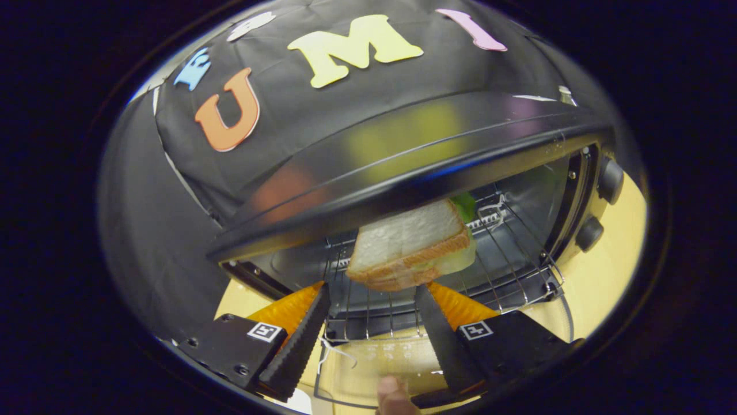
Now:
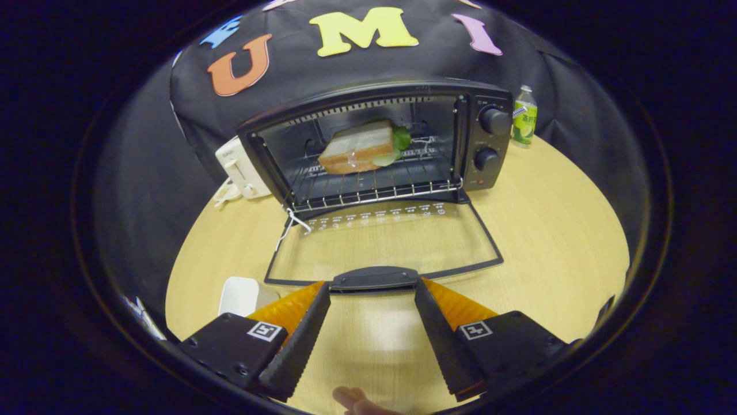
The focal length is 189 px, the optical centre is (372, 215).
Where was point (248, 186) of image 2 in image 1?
hidden
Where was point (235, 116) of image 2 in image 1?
[241, 175]
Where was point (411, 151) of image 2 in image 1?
[477, 221]
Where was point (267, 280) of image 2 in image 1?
[316, 396]
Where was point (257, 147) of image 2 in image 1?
[245, 275]
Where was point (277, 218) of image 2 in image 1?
hidden
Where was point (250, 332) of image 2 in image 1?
on the gripper
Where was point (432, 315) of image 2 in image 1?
on the gripper
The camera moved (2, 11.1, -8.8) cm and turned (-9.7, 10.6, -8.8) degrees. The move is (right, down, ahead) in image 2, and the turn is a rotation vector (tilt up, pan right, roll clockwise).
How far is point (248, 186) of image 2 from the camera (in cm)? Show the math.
In image 1: hidden, so can't triangulate
Depth: about 34.0 cm
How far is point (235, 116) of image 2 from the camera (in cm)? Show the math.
In image 1: (241, 175)
Lens distortion: too large to triangulate
Depth: about 48.6 cm
